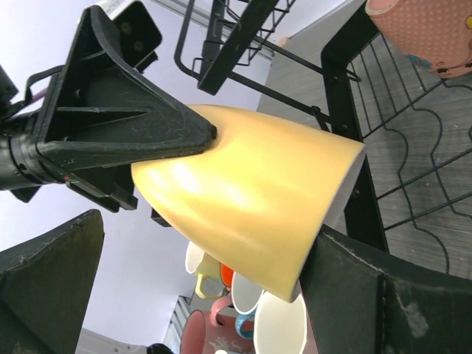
1. How far must the end effector move forward until its tips are level with the pink cup at 211,335?
3.0 cm
2. Check whether the yellow mug at 248,195 sits less than 8.4 cm away from the jaw tips. Write 1 for yes and 0 for no.
1
3. Estimate how much forward motion is left before the fingertips draw level with the dish rack at 434,209.
8.0 cm
4. How big is the sideways gap from the hand to the dish rack at 434,209, and which way?
Right by 21.4 cm
5. Does the pink cup at 211,335 appear on the left or right relative to the tool tip?
Right
